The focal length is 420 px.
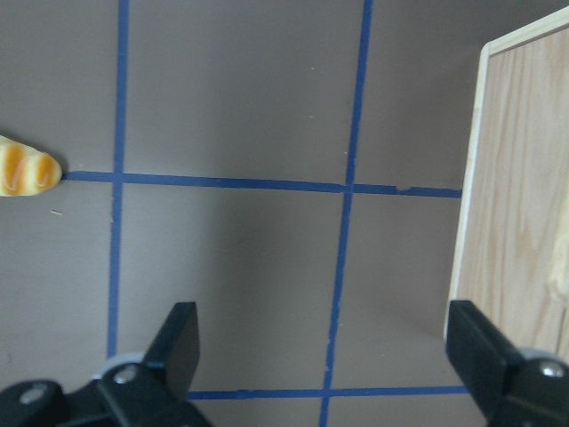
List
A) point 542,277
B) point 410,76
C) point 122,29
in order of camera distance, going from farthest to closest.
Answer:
1. point 410,76
2. point 122,29
3. point 542,277

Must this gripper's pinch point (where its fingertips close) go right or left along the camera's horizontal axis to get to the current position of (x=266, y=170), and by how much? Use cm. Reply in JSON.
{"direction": "left", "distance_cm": 3.8}

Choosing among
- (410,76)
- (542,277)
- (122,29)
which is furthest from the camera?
(410,76)

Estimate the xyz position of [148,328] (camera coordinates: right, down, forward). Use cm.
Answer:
(-15.3, 12.5, 44.5)

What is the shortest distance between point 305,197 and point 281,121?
0.084 metres

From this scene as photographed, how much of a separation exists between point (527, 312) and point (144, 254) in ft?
1.208

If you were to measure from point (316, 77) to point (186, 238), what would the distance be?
0.706 ft

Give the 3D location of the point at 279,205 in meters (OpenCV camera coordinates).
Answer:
(-0.013, -0.008, 0.443)

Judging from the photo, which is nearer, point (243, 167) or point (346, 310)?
point (243, 167)

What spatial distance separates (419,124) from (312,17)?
157 mm

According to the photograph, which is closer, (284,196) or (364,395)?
(284,196)

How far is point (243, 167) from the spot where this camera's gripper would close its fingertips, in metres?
0.293

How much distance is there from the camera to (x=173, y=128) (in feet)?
1.373

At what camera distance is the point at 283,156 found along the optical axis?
17.17 inches

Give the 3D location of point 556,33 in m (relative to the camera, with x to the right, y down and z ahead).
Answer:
(0.218, -0.148, 0.342)

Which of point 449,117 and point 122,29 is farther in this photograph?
point 449,117

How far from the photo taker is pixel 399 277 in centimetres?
47.4

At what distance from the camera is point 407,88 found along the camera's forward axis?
0.442 metres

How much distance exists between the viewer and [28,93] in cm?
39.7

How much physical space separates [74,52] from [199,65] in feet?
0.387

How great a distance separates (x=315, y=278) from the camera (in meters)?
0.461

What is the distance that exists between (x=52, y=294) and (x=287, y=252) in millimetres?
246

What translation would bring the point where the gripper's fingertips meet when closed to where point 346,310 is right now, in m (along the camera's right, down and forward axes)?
(0.050, 0.073, 0.312)

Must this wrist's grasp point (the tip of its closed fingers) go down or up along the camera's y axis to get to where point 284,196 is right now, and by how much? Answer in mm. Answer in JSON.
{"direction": "up", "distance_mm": 56}

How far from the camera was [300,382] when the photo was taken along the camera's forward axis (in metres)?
0.477

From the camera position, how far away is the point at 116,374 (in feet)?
0.319

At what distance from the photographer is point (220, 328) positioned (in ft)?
1.494
